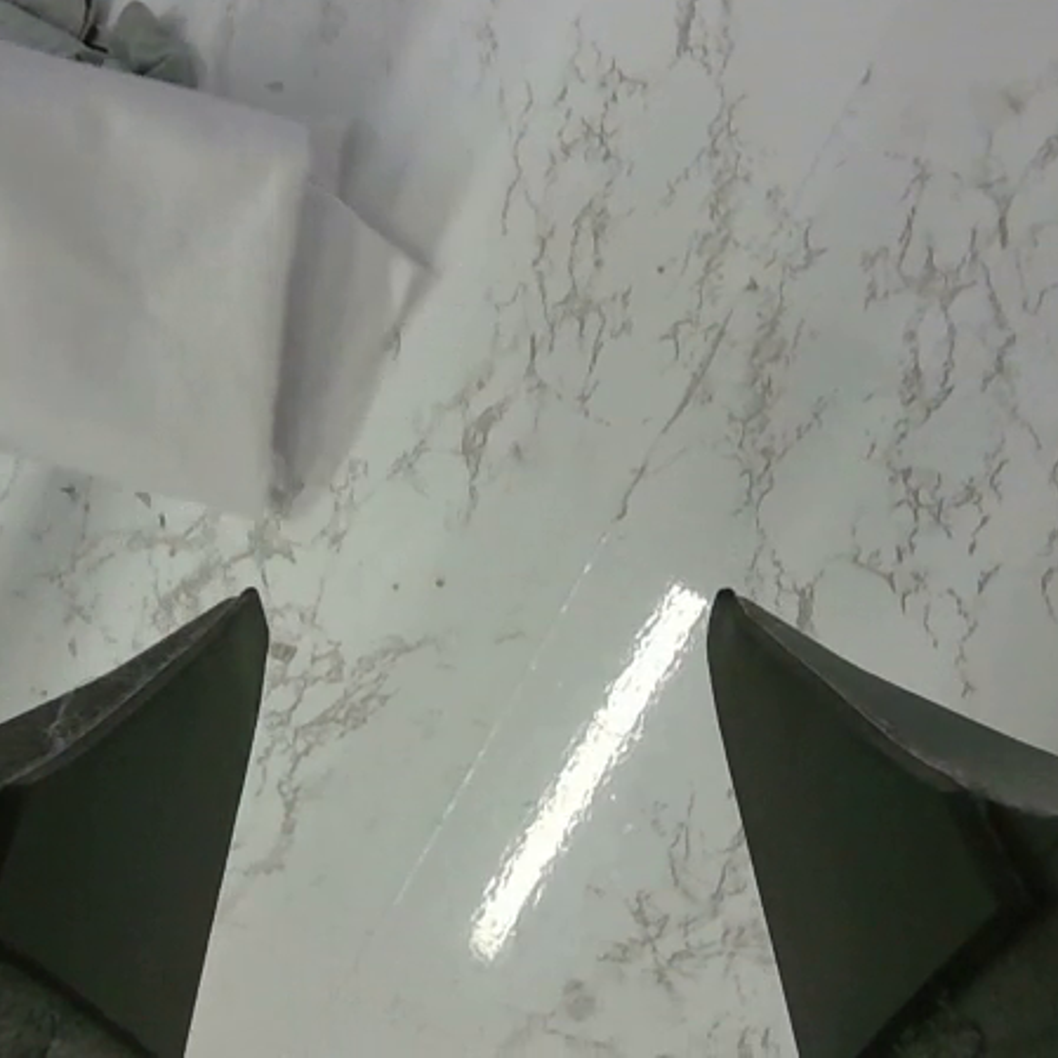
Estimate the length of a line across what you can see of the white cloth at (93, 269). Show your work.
Physical size ≈ 15.5 cm
Endpoints: (47, 461), (140, 79)
Size in the image = √((140 − 47)² + (461 − 79)²) = 393 px
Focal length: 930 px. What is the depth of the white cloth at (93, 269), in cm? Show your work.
Depth = focal length × physical size ÷ size in the image = 930 × 15.5 ÷ 393 = 36.7 cm
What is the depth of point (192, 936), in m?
0.12
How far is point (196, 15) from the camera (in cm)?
53.6
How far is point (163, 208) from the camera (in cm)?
34.3
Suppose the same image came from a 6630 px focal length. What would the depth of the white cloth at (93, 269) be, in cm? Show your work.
Depth = focal length × physical size ÷ size in the image = 6630 × 15.5 ÷ 393 = 261.5 cm
